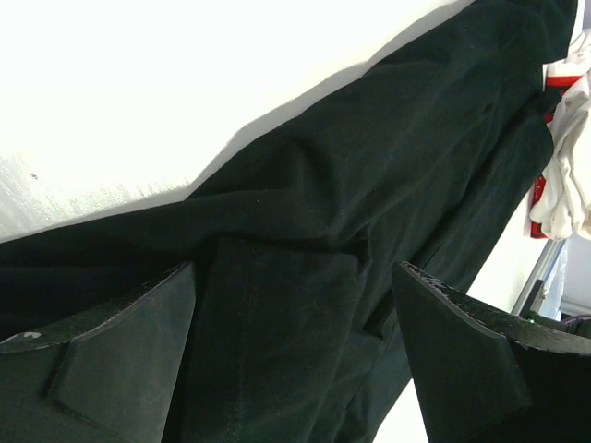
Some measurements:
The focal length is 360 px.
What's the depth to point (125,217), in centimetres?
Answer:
12cm.
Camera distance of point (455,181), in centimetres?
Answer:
The depth is 32cm.
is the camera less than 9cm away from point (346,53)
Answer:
no
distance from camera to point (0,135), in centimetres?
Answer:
Maybe 10cm.
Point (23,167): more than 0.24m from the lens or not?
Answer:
no
